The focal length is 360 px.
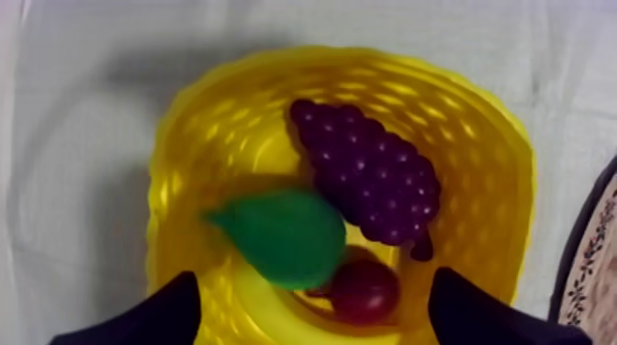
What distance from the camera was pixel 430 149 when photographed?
0.761ft

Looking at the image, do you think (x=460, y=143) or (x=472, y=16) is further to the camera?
(x=472, y=16)

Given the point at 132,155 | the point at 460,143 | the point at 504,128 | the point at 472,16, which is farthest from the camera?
the point at 132,155

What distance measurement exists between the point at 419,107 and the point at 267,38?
133 mm

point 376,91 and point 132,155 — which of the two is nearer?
point 376,91

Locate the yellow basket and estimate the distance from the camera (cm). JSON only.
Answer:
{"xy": [476, 138], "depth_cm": 19.1}

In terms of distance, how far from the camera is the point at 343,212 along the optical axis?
24.4cm

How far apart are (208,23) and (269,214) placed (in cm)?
17.1

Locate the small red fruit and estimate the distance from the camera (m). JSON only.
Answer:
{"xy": [364, 288], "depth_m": 0.235}

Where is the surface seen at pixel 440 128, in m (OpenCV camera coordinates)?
(0.083, -0.029, 0.212)

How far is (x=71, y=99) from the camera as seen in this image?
0.949 feet

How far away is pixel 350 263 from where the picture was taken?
25.1cm

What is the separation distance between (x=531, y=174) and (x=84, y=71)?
373 mm

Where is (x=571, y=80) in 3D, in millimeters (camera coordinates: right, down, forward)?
(238, -86, 248)

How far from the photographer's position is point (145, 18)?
275 millimetres

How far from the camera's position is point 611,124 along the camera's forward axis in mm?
248

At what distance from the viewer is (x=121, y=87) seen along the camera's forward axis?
28.4cm

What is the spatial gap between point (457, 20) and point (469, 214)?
0.518 ft

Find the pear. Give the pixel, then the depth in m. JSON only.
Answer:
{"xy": [279, 238], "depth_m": 0.210}

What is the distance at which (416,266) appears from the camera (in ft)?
0.816
